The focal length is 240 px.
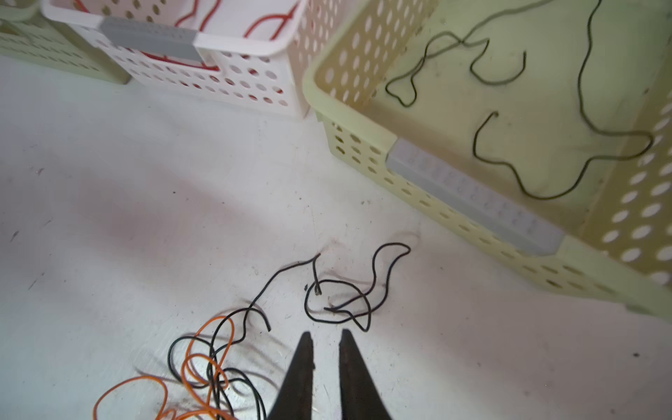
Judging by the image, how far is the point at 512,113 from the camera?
0.647 ft

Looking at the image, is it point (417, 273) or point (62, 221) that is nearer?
point (417, 273)

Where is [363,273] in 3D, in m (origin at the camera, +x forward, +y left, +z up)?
(0.183, -0.031, -0.047)

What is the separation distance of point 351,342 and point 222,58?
188 mm

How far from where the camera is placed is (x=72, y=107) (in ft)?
0.872

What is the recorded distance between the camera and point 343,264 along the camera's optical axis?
0.186 metres

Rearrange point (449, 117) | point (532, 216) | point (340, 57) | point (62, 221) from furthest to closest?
point (62, 221) → point (449, 117) → point (340, 57) → point (532, 216)

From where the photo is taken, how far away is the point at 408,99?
0.213m

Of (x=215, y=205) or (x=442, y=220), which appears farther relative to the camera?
(x=215, y=205)

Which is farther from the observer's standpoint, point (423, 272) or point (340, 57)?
point (423, 272)

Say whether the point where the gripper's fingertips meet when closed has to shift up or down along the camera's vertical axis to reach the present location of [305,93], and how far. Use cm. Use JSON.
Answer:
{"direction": "up", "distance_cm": 11.1}

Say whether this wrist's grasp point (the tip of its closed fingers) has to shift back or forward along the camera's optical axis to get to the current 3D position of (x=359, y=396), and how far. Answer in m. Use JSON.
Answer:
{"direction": "back", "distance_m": 0.033}

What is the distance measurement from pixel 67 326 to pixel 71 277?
0.128ft

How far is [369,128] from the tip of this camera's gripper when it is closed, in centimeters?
9.6

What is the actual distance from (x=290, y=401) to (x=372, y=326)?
0.125 m

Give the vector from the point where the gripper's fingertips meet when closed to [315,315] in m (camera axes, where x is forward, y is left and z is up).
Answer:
(0.085, 0.004, -0.026)

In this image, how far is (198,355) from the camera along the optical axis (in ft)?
0.591

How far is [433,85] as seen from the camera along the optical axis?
0.213 metres

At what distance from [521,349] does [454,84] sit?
20.2cm

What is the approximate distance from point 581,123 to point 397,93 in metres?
0.145

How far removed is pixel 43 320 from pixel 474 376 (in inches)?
13.74

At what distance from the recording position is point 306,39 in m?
0.169

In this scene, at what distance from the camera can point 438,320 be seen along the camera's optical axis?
16.8cm

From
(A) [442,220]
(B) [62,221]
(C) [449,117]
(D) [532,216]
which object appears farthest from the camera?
(B) [62,221]

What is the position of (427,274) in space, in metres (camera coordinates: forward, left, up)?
(0.177, -0.079, -0.046)

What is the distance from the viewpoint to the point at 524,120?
195 millimetres

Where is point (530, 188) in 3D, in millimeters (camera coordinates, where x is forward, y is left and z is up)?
(180, -160, 14)
